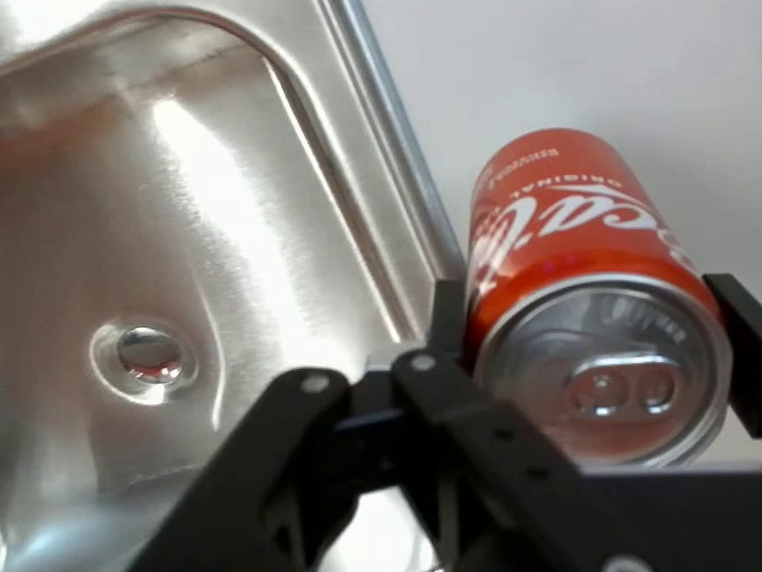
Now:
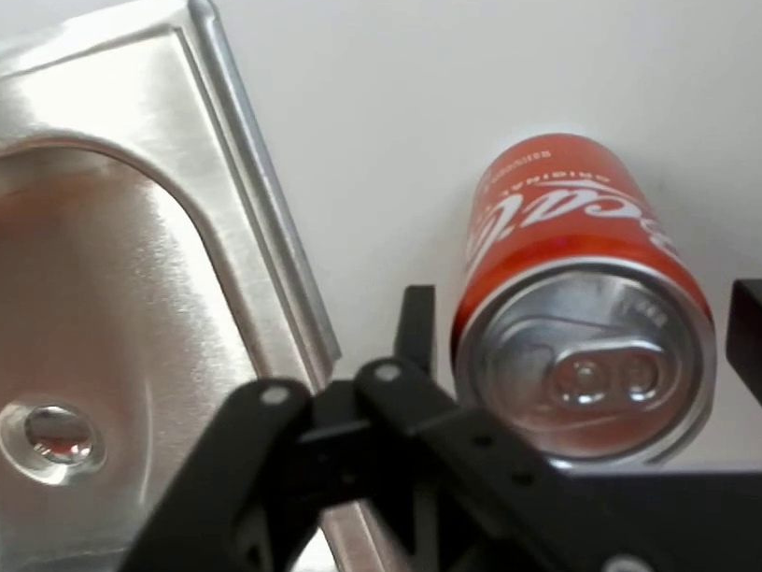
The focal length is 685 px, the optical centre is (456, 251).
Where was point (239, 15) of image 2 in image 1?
out of view
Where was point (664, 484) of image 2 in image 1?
on the gripper
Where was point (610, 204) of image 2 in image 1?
moved
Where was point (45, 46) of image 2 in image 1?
out of view
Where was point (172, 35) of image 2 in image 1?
out of view
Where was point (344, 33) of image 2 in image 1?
out of view
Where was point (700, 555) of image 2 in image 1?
on the gripper
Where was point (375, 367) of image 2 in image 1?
on the gripper
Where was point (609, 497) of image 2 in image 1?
on the gripper
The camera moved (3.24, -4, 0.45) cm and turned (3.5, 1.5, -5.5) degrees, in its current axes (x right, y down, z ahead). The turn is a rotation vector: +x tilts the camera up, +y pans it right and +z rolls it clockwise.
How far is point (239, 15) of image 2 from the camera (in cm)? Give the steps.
Same point in image 1: out of view, so can't triangulate
Depth by eye: about 22.0 cm
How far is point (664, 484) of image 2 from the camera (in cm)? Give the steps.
Same point in image 1: it moves with the camera, so can't triangulate
Depth by eye: about 9.5 cm
